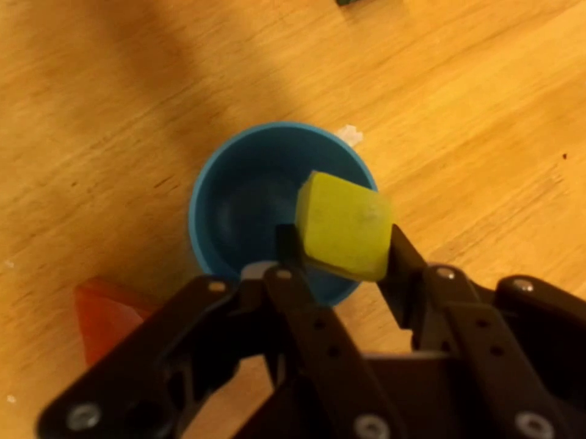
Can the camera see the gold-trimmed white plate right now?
no
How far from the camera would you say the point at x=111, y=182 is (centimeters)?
25.6
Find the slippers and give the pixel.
slippers not found
